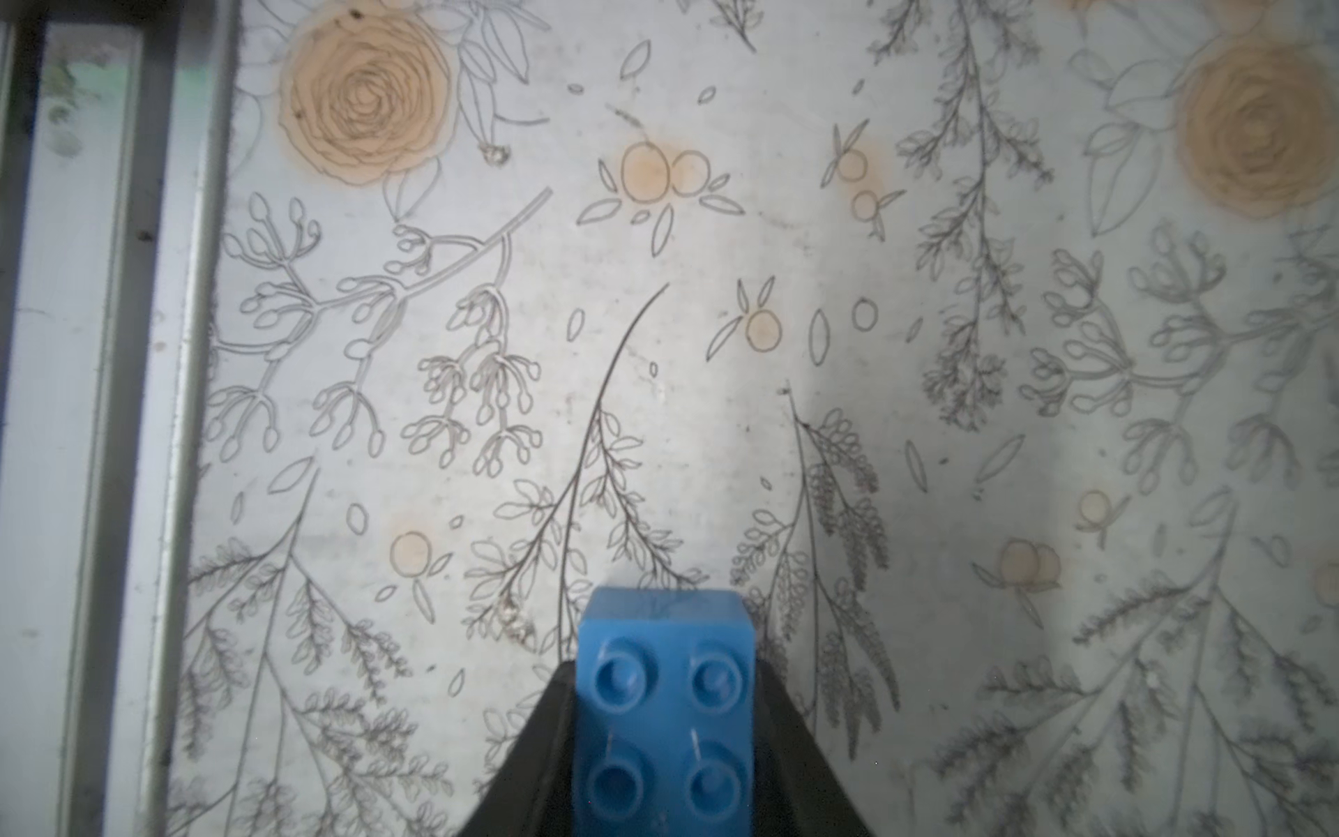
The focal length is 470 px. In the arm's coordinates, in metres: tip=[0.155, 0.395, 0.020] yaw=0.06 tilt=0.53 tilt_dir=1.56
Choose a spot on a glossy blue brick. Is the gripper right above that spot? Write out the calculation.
Glossy blue brick: pixel (667, 730)
Going straight down, the gripper lands at: (665, 686)
Gap right in the picture ≈ -0.001 m
Gap up in the picture ≈ 0.000 m
Picture right, in the arm's axes = (cos(yaw), sin(yaw)) = (cos(0.06), sin(0.06)) = (0.998, 0.060)
Picture up, in the arm's axes = (-sin(yaw), cos(yaw)) = (-0.060, 0.998)
Move = gap right * picture right + gap up * picture up = -0.001 * (0.998, 0.060) + 0.000 * (-0.060, 0.998) = (-0.001, 0.000) m
Target = tip + move = (0.155, 0.395) + (-0.001, 0.000) = (0.154, 0.395) m
Distance to move = sqrt((-0.001)^2 + 0.000^2) = 0.001 m
Lined up (within 0.02 m)? 0.001 < 0.02, so yes
